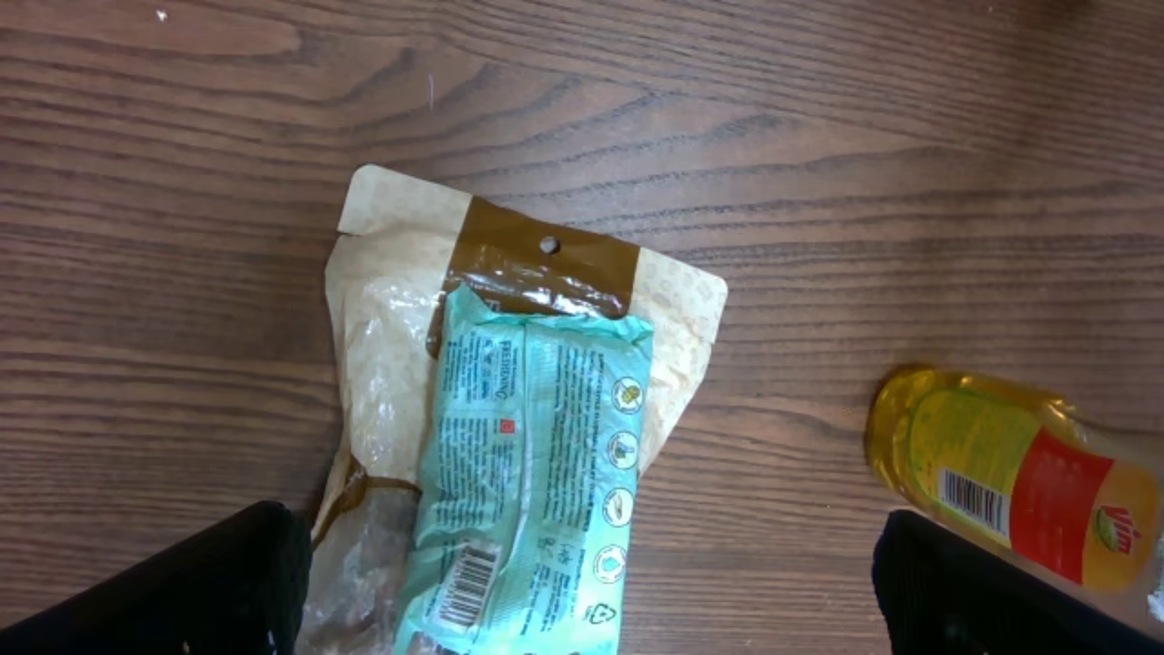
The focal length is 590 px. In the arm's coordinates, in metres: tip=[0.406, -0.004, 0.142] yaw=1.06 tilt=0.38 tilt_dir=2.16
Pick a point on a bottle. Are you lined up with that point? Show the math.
Bottle: at (1028, 479)
Spot straight below the gripper: (525, 390)
Offset right in the image ~ 0.176 m
Offset up in the image ~ -0.032 m
Image right, in the arm's axes = (cos(yaw), sin(yaw)) = (cos(1.06), sin(1.06)) = (0.489, 0.872)
Image up, in the arm's axes = (-sin(yaw), cos(yaw)) = (-0.872, 0.489)
Move = offset right * image right + offset up * image up = 0.176 * (0.489, 0.872) + (-0.032) * (-0.872, 0.489) = (0.114, 0.138) m
New position = tip + move = (0.406, -0.004) + (0.114, 0.138) = (0.520, 0.134) m
Distance to move = sqrt(0.114**2 + 0.138**2) = 0.179 m
Lined up (within 0.02 m)? 0.179 >= 0.02, so no
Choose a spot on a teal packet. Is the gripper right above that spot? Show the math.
Teal packet: at (539, 392)
Spot straight below the gripper: (525, 390)
Offset right in the image ~ 0.004 m
Offset up in the image ~ -0.001 m
Image right, in the arm's axes = (cos(yaw), sin(yaw)) = (cos(1.06), sin(1.06)) = (0.489, 0.872)
Image up, in the arm's axes = (-sin(yaw), cos(yaw)) = (-0.872, 0.489)
Move = offset right * image right + offset up * image up = 0.004 * (0.489, 0.872) + (-0.001) * (-0.872, 0.489) = (0.003, 0.003) m
New position = tip + move = (0.406, -0.004) + (0.003, 0.003) = (0.409, -0.001) m
Distance to move = sqrt(0.003**2 + 0.003**2) = 0.004 m
Lined up (within 0.02 m)? 0.004 < 0.02, so yes
